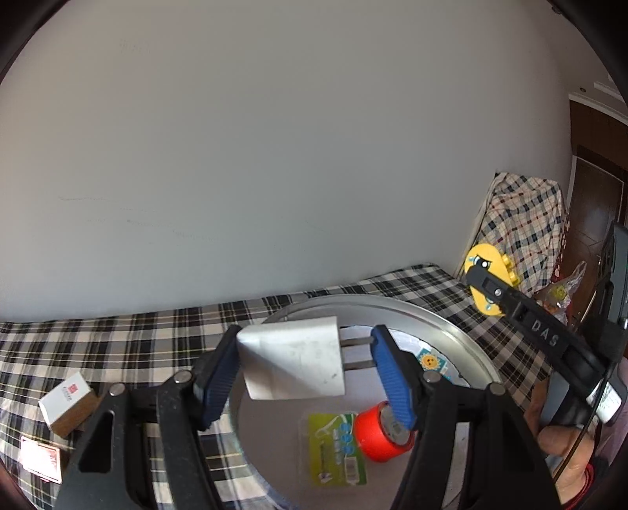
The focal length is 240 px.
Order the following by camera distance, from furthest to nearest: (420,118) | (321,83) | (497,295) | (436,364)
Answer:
(420,118), (321,83), (436,364), (497,295)

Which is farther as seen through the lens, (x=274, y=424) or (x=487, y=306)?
(x=274, y=424)

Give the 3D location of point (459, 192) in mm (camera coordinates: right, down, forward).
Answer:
(380, -191, 491)

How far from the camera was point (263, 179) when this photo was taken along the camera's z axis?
1.000ft

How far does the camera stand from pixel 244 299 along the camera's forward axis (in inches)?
14.67

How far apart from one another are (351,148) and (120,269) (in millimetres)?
387

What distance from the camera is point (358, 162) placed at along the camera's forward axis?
1.142 ft

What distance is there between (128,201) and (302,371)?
298 mm

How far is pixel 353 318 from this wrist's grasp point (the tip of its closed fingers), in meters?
0.19

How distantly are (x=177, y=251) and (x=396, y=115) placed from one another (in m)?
0.41

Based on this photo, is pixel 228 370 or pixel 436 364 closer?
pixel 228 370

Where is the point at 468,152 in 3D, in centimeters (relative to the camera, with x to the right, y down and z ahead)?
(39.8, -28.7, 44.3)

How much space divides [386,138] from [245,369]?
393 mm

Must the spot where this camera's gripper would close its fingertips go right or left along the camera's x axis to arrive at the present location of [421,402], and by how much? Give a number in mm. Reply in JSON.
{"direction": "right", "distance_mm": 38}

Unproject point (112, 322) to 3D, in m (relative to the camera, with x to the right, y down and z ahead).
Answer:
(-0.286, 0.079, 0.259)

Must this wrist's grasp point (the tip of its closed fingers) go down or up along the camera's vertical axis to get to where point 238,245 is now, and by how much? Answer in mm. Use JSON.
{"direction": "up", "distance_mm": 67}

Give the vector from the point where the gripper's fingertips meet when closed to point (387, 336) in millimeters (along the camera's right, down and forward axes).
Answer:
(36, -4, -31)

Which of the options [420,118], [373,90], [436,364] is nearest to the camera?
[436,364]

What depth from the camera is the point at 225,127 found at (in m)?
0.25

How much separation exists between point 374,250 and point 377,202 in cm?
9.5

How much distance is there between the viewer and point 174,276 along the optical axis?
30.8 centimetres

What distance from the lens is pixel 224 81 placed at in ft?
0.71

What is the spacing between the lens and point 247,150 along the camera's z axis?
0.28 m

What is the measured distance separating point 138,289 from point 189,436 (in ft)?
1.06

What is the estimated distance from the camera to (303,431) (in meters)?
0.16

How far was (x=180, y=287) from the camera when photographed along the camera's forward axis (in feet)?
1.05

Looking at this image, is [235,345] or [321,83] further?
[321,83]
